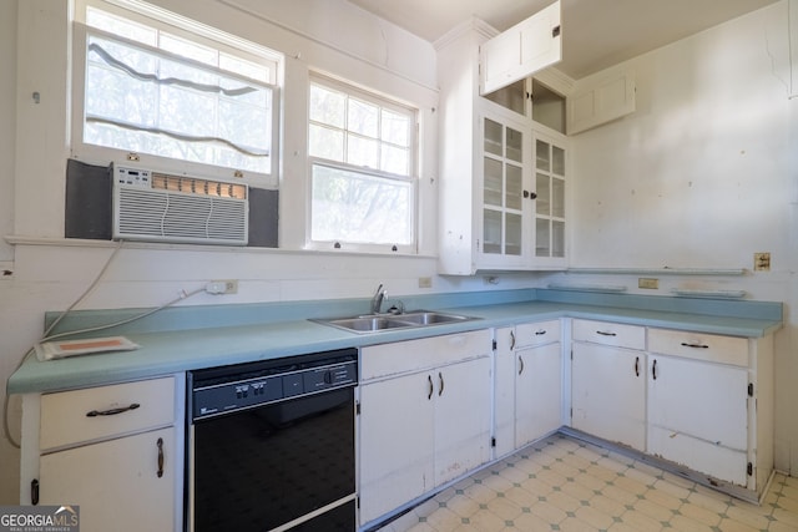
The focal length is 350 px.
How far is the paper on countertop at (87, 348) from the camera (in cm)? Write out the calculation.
Endpoints: (35, 354), (134, 342)
Actual span: about 33.4 cm
Span in the image = sqrt((134 - 35)^2 + (354 - 342)^2) = 100 px
Distance from the camera = focal length * actual span / span in the image = 350 * 33.4 / 100 = 116.9 cm
